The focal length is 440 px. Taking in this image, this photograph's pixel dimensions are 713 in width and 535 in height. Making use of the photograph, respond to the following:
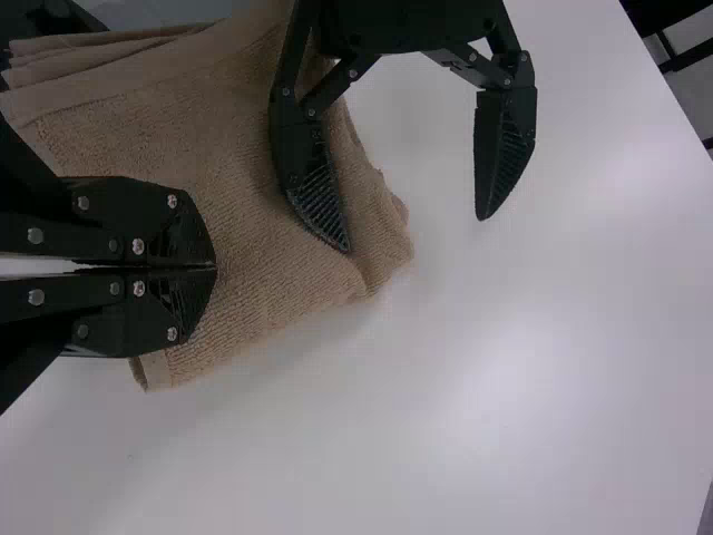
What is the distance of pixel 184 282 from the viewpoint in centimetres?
15.9

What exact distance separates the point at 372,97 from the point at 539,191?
7.44 inches

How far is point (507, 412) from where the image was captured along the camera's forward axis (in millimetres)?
353

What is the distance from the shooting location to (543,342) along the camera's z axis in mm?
386

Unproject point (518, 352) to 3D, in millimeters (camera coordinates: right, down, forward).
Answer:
(133, 74, 370)

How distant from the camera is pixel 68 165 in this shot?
0.675ft

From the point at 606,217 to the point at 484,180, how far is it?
26.7 cm

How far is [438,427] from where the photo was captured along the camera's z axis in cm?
32.1

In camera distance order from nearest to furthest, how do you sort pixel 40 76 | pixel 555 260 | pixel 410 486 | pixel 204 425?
pixel 40 76, pixel 204 425, pixel 410 486, pixel 555 260

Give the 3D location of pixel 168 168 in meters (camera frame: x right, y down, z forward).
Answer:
(-0.099, -0.049, 0.224)

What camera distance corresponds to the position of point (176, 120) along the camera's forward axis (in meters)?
0.231

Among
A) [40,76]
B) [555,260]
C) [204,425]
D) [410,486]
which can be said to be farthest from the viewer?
[555,260]

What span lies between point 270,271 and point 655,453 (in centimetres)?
43.5

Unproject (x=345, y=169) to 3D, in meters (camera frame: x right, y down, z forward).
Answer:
(-0.009, -0.058, 0.267)

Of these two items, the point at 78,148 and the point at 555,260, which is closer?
the point at 78,148

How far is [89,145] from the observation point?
21.1cm

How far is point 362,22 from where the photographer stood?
8.07 inches

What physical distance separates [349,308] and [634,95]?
474 mm

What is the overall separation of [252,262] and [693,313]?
530mm

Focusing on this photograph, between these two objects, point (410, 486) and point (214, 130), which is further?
point (410, 486)

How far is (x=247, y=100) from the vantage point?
24.8cm

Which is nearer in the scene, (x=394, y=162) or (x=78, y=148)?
(x=78, y=148)

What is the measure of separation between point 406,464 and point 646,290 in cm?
34.7
